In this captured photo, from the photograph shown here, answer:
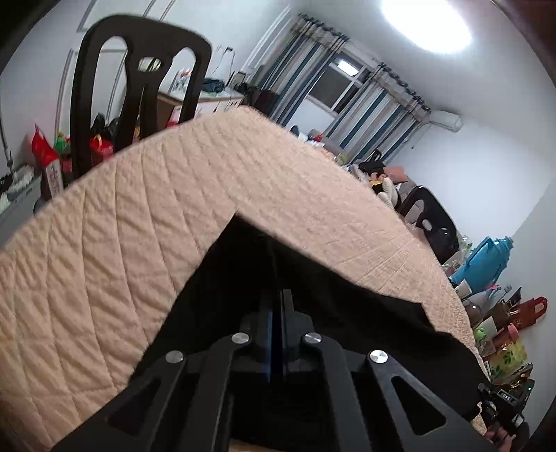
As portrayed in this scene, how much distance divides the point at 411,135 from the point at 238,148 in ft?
15.09

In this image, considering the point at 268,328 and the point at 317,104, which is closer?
the point at 268,328

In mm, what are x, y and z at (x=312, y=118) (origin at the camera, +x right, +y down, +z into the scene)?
(724, -2332, 3581)

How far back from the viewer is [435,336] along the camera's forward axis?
0.730ft

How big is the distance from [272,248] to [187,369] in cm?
13.0

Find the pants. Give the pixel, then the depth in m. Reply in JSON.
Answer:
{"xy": [222, 278], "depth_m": 0.150}

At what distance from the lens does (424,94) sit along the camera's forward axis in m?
2.61

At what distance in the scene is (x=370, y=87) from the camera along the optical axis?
299.2 cm

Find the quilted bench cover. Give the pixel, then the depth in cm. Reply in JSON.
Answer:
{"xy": [104, 261], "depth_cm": 10.4}

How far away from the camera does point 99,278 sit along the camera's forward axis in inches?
3.77

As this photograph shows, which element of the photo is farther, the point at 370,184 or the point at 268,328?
the point at 370,184

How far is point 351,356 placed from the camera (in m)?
0.07

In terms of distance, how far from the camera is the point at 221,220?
193 mm

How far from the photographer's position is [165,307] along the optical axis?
11.3cm

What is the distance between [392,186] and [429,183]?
37.65 inches

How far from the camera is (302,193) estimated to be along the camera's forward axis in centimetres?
33.3

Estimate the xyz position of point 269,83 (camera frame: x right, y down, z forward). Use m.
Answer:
(-0.101, -2.941, 3.236)

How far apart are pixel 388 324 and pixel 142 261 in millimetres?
250

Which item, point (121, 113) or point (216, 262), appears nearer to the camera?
point (216, 262)
